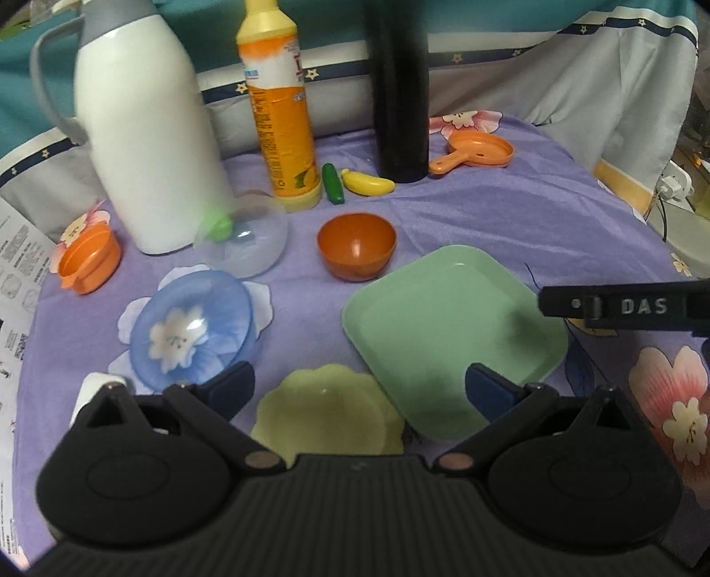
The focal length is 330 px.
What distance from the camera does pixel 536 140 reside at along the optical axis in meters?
0.435

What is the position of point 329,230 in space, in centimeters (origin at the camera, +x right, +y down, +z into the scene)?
(-2.4, -4.7, 28.0)

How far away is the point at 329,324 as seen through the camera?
25.4cm

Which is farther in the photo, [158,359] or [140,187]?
[140,187]

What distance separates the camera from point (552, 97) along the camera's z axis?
442 mm

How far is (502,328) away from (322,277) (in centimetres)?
15.7

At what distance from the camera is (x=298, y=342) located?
24.5 centimetres

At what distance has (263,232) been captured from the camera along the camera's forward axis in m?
0.314

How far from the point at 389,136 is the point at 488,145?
0.570 feet

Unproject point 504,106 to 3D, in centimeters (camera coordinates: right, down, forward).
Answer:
(24.4, -29.6, 44.9)

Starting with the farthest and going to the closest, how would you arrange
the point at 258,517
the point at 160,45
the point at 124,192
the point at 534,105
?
1. the point at 534,105
2. the point at 124,192
3. the point at 160,45
4. the point at 258,517

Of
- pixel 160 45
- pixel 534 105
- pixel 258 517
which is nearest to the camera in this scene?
pixel 258 517

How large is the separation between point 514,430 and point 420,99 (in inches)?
13.29

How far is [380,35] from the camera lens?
0.254 metres

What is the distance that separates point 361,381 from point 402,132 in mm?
265

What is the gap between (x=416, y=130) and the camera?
0.334 m

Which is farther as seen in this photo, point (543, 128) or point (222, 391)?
point (543, 128)

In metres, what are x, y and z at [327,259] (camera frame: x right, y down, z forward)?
(-0.023, -0.020, 0.254)

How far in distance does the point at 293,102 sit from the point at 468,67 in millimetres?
251

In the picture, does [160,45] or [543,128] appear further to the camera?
[543,128]

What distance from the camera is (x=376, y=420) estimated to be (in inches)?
7.73

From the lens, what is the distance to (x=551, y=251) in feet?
0.928

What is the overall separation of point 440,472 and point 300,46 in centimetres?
43.0
